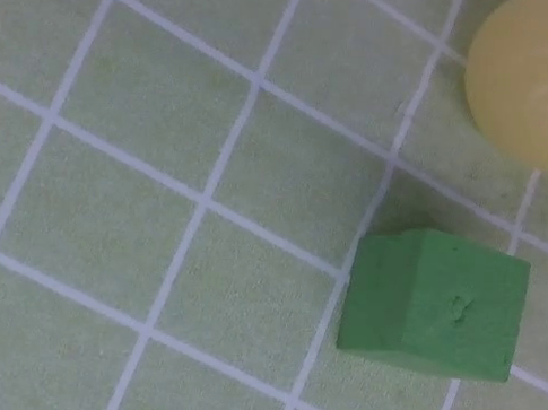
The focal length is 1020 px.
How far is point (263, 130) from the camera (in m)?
0.290
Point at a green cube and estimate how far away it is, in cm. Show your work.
Location: (435, 287)
Opposite edges: (349, 283), (520, 321)
Apparent size = √((520 - 349)² + (321 - 283)²) = 175 px
Physical size ≈ 4.7 cm
Distance from the camera = focal length · physical size / apparent size = 1020 · 4.7 / 175 = 27.4 cm
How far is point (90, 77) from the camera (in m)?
0.272
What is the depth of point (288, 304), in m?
0.290
